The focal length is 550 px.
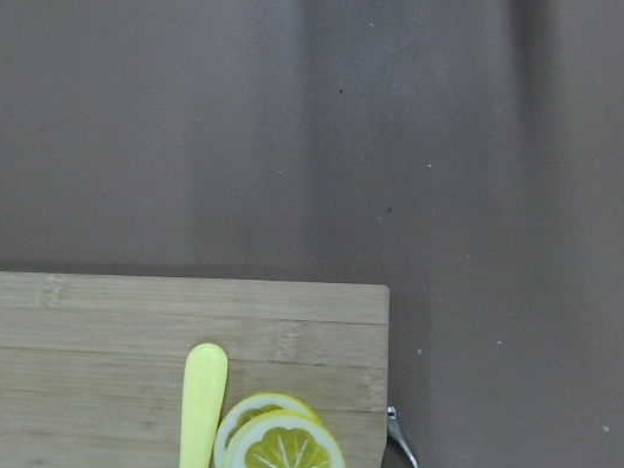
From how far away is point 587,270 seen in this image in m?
0.293

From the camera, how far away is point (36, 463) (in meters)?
0.291

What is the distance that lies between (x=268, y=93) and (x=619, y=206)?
0.676 ft

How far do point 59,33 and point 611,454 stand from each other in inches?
15.59

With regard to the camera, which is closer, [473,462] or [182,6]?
[473,462]

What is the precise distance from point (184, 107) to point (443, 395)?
0.723 feet

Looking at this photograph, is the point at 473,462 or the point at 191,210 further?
the point at 191,210

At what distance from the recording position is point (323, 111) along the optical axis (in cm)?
31.6

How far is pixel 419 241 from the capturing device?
0.995 feet

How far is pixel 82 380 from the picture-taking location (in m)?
0.293

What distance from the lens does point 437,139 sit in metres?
0.308

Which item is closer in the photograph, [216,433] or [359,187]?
[216,433]

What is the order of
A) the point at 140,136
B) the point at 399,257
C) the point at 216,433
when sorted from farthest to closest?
the point at 140,136
the point at 399,257
the point at 216,433

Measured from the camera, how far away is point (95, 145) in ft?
1.073

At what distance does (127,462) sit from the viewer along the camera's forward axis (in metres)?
0.286

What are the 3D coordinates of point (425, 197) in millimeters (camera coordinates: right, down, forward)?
(64, -21, 305)

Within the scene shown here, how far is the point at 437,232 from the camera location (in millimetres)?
303

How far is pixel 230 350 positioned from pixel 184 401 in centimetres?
3.4

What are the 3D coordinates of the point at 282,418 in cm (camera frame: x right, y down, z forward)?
(-1.4, 9.0, 26.7)

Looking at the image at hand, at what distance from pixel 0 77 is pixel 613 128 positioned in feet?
1.193

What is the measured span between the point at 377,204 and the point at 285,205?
0.170 ft

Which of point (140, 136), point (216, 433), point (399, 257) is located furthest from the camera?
point (140, 136)

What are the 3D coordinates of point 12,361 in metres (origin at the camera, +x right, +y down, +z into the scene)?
(-0.162, 0.069, 0.298)
